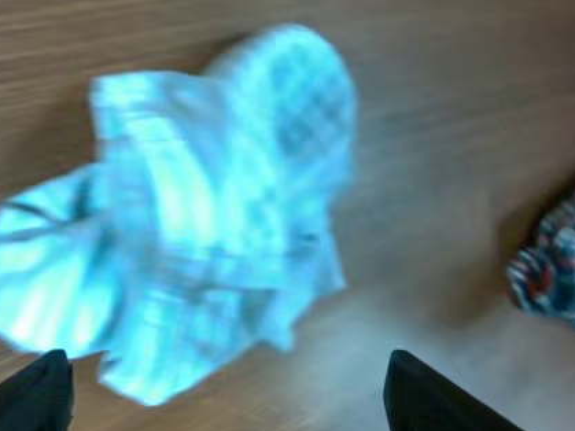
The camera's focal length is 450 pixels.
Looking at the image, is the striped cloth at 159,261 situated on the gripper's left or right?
left

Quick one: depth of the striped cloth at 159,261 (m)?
0.161 metres

